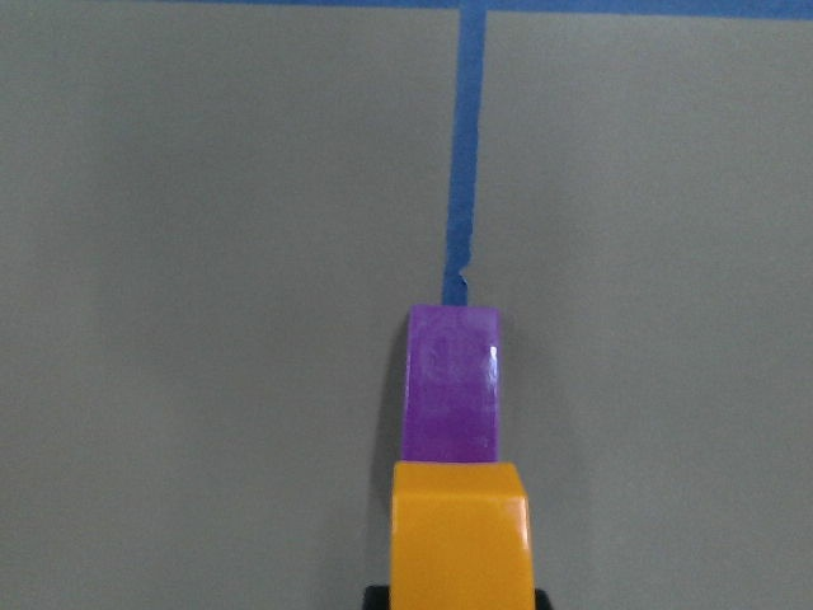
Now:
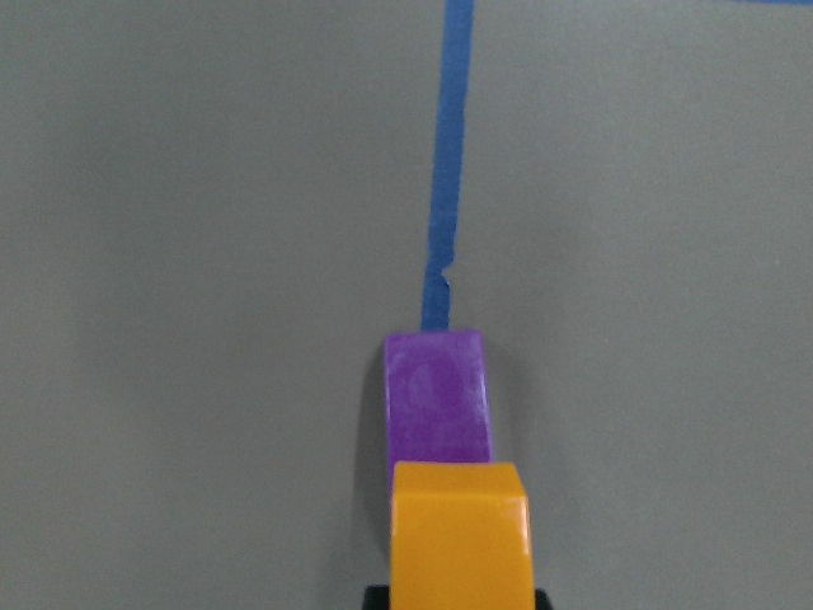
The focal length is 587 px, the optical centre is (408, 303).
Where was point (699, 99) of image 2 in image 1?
[695, 109]
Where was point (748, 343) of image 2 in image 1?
[746, 334]
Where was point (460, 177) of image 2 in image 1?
[475, 184]
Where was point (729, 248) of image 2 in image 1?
[726, 246]
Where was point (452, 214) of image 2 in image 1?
[468, 218]
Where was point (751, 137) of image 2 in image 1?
[745, 143]
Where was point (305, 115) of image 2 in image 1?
[333, 130]
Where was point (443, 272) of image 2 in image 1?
[461, 272]
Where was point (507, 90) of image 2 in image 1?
[517, 105]
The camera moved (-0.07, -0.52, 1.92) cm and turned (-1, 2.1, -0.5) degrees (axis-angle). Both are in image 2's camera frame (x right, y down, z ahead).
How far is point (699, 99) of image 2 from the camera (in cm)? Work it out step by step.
Match in image 1: (695, 109)
Lens distortion: small
Corrected for the turn = (695, 109) rotated by (1, -2.1, 0.5) degrees = (672, 103)
Shift in x = 672 - 699 = -27 px
Pixels from centre = 672 - 408 = 264 px
Depth = (focal length × move right - pixels from centre × move ahead) / shift = (587 × (-0.07) - 264 × 1.92) / (-27) = (-41.09 - 506.88) / (-27) = -547.97 / (-27) = 20.3 cm
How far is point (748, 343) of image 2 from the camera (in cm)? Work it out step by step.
Match in image 1: (746, 334)
Lens distortion: small
Corrected for the turn = (746, 334) rotated by (1, -2.1, 0.5) degrees = (717, 326)
Shift in x = 717 - 748 = -31 px
Pixels from centre = 717 - 408 = 309 px
Depth = (focal length × move right - pixels from centre × move ahead) / shift = (587 × (-0.07) - 309 × 1.92) / (-31) = (-41.09 - 593.28) / (-31) = -634.37 / (-31) = 20.5 cm
